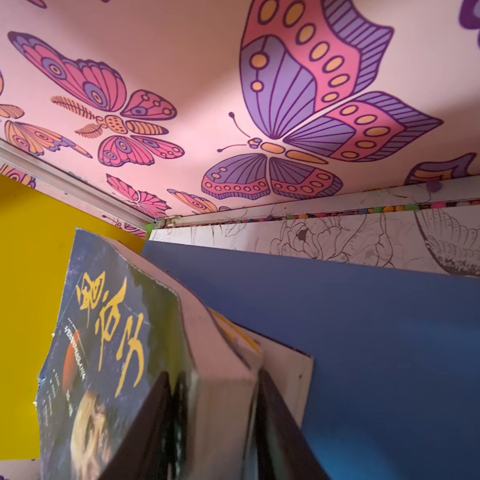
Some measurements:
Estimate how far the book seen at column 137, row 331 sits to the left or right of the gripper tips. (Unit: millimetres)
left 32
